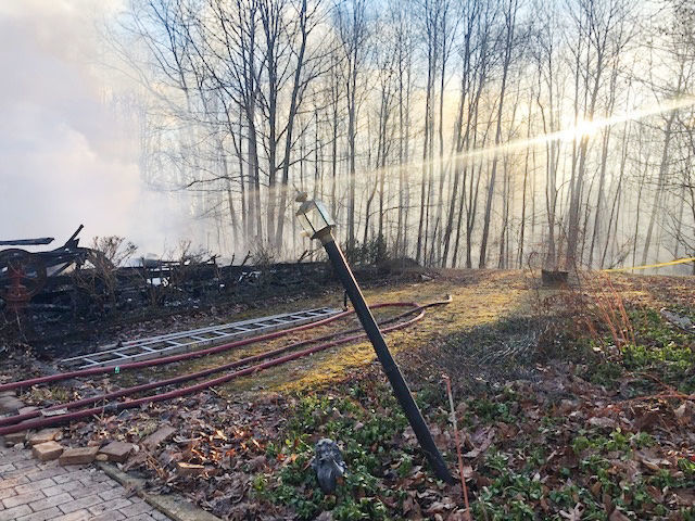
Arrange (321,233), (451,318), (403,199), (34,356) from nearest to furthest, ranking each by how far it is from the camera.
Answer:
1. (321,233)
2. (34,356)
3. (451,318)
4. (403,199)

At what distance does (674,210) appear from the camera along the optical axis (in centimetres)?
3897

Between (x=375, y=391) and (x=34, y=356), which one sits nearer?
(x=375, y=391)

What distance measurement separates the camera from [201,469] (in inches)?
147

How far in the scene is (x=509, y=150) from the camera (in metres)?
29.3

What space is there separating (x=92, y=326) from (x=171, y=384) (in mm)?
3619

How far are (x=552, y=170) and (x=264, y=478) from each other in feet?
92.7

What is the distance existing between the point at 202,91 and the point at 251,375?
17349 millimetres

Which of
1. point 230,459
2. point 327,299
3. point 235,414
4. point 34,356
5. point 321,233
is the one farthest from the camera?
point 327,299

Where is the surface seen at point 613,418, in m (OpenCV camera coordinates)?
(2.25, 1.34, 3.84)

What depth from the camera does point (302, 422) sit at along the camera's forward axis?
4.52 meters

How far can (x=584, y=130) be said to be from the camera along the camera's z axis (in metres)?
24.5

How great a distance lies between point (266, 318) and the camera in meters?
9.63

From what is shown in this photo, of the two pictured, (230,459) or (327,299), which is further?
(327,299)

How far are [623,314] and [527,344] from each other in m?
1.21

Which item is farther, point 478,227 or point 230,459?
point 478,227

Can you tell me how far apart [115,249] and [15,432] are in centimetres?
511

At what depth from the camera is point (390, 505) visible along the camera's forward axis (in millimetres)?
3145

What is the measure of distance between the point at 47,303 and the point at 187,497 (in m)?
6.52

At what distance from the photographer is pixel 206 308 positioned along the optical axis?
1030 cm

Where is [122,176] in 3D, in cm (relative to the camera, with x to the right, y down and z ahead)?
(-1408, -526, 2839)

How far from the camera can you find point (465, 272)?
1712 centimetres

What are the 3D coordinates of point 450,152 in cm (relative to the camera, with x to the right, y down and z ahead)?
(591, -622, 2617)
